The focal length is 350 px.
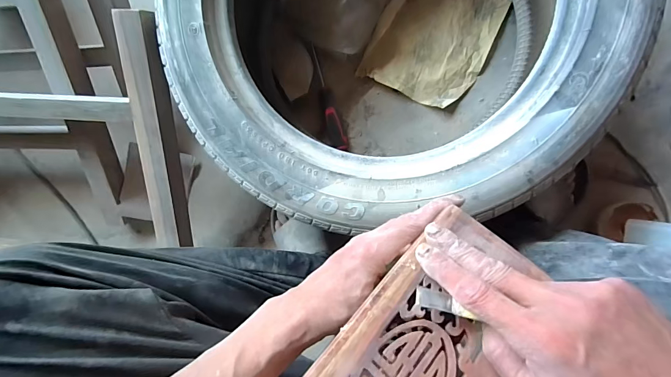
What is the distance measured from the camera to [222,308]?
0.38m

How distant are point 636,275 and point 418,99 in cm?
37.9

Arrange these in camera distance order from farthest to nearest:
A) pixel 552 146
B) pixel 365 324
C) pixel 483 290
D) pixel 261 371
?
pixel 552 146 → pixel 261 371 → pixel 365 324 → pixel 483 290

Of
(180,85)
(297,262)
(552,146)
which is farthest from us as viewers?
(297,262)

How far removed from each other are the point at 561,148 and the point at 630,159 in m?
0.29

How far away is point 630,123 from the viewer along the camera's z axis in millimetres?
561

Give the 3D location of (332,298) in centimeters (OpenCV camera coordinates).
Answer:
(-0.3, 8.9, 28.5)

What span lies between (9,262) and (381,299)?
0.28 meters

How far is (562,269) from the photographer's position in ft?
1.40

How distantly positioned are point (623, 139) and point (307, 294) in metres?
0.58

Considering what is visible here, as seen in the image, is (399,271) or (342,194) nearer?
(399,271)

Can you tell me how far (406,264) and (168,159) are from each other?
0.42 m

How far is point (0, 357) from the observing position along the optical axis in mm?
240

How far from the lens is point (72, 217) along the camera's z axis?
726mm

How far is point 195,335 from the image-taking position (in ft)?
1.03

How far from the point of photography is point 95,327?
0.27 meters

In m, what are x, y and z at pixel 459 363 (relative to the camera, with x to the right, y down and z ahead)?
(0.081, 0.115, 0.231)

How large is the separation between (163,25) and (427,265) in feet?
1.44

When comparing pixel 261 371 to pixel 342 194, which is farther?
pixel 342 194

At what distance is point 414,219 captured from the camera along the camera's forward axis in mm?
292

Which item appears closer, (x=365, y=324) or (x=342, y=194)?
(x=365, y=324)

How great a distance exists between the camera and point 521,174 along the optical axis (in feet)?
1.29

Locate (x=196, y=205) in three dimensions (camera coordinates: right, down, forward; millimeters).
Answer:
(-263, 32, 667)
